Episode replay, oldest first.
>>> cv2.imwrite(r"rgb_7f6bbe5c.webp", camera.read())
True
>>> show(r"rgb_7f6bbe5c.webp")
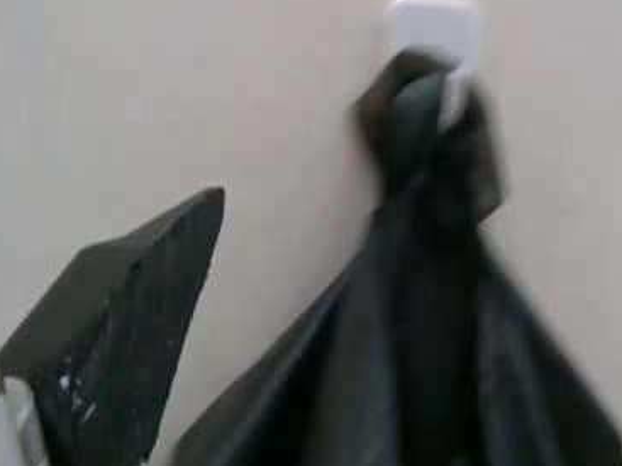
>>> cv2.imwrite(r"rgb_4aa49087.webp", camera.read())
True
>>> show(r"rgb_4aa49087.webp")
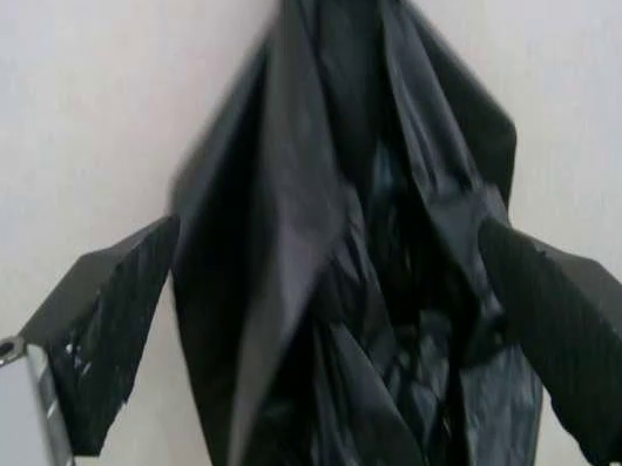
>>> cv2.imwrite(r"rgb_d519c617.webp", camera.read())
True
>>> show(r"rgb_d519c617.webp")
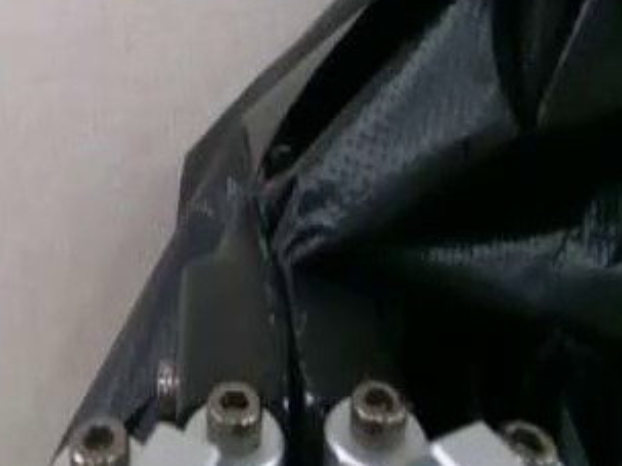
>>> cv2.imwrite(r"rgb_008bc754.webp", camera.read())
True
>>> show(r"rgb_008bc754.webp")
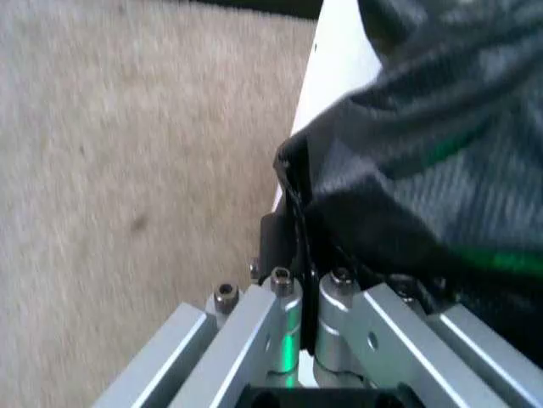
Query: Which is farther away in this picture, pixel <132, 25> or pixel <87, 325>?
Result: pixel <132, 25>
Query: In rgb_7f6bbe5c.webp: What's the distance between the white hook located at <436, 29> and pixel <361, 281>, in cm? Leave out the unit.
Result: 10.7
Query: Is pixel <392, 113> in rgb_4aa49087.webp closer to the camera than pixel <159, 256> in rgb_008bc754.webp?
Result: yes
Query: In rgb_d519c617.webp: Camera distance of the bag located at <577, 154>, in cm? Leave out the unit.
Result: 12.4
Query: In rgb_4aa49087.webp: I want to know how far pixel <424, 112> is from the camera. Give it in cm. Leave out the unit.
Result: 24.3
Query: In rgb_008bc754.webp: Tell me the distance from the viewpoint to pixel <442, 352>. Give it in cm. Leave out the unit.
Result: 6.4
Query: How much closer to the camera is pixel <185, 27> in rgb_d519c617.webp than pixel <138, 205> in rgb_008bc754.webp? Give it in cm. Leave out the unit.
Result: 8.8
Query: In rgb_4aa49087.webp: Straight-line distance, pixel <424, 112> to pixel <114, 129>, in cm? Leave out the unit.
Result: 20.8
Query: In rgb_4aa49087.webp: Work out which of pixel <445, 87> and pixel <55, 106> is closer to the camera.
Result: pixel <55, 106>
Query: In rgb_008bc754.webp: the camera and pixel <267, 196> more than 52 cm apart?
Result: no
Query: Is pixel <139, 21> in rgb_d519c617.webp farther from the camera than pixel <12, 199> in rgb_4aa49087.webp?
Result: no
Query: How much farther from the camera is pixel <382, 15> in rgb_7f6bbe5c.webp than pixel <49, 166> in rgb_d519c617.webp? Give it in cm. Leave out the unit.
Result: 3.8
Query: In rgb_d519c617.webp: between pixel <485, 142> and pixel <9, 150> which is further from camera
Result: pixel <9, 150>
